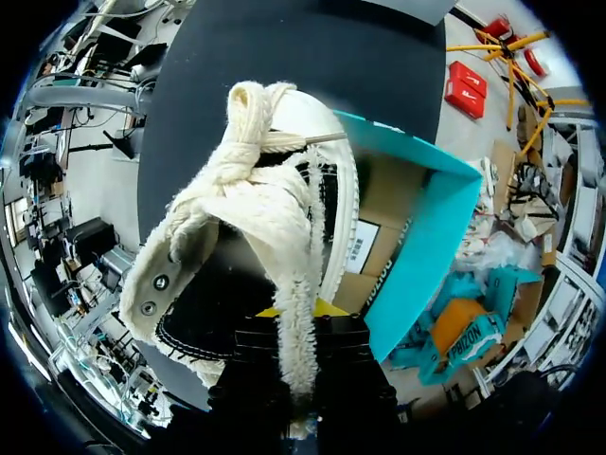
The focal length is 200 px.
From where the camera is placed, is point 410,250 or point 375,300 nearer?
point 410,250

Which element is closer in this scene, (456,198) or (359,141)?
(456,198)

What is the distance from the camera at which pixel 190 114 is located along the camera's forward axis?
340 millimetres

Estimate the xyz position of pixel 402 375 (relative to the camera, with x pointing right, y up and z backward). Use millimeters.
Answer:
(837, -1278, -1186)

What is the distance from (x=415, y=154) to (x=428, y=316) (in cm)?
144.3

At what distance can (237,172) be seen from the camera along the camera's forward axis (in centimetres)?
9.1

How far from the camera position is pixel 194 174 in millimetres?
381

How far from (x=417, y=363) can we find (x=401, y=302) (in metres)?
1.489

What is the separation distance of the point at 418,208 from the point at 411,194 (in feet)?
0.113

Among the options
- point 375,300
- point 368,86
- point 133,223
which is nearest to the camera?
point 368,86

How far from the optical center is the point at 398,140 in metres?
0.215

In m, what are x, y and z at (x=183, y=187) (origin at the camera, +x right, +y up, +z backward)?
(-0.277, 0.088, -0.393)

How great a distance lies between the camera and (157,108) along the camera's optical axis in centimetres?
33.8

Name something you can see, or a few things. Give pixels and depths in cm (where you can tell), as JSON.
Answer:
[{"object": "shoe", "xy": [257, 218]}, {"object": "shoebox", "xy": [417, 246], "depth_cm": 30.1}]

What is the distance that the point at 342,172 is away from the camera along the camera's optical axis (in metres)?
0.109

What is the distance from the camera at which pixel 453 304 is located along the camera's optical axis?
973mm

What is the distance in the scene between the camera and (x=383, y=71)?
0.280 meters

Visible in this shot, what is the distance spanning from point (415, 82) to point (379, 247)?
1.156 feet
